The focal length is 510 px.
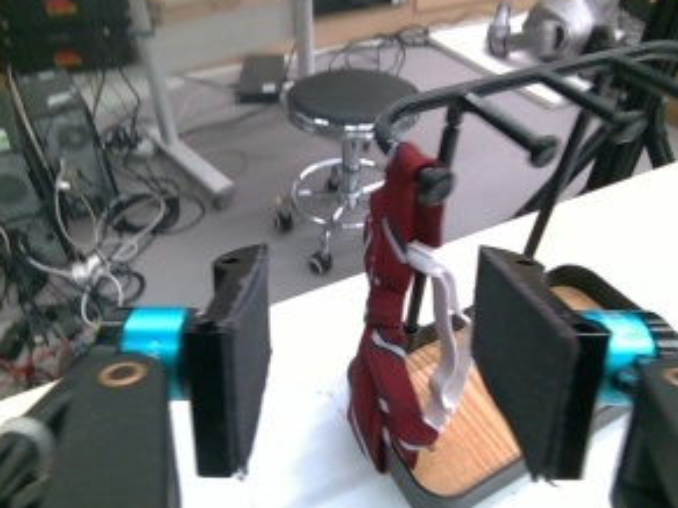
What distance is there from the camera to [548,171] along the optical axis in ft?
5.788

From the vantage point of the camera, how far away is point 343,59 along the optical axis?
2.426 metres

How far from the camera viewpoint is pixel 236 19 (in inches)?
65.03

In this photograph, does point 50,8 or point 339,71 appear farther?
point 50,8

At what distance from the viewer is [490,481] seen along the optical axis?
256 millimetres

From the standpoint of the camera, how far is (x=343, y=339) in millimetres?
357

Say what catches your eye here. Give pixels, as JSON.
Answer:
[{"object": "white fabric band", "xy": [448, 334]}]

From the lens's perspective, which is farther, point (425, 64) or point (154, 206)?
point (425, 64)

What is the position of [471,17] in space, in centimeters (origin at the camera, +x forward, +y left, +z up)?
(281.8, -72.9, 130.1)

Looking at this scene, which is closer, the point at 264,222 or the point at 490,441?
the point at 490,441

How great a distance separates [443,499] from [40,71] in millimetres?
2589

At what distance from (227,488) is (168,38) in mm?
1549

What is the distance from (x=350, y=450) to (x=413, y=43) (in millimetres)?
2587

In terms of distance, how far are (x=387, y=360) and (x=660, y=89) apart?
0.555 feet

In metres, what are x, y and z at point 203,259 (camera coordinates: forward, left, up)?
(1.380, 0.372, -0.016)

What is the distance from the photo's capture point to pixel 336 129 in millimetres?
1090

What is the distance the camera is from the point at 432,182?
0.162m

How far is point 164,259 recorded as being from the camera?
4.522ft
